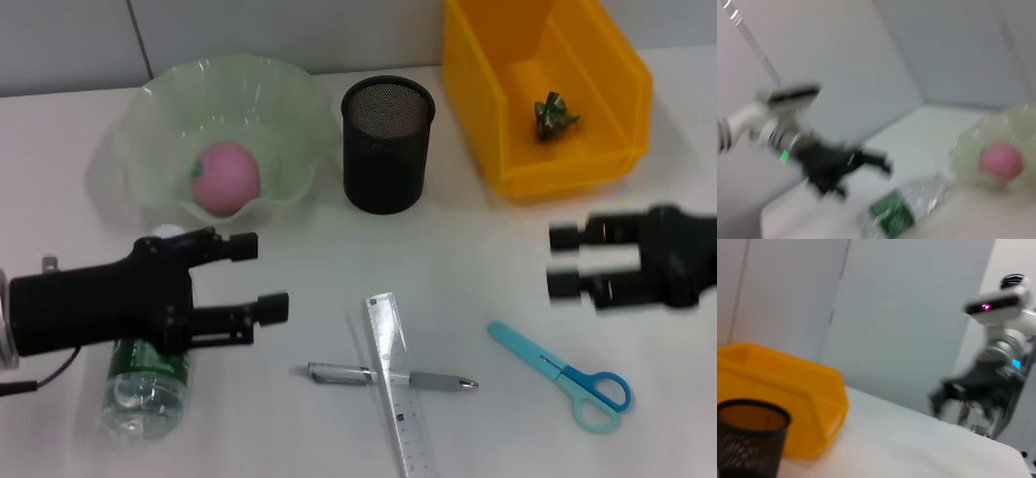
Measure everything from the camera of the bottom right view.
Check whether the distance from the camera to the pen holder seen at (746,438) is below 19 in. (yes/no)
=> yes
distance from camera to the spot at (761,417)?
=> about 37.8 cm
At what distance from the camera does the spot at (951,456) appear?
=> about 61.9 cm
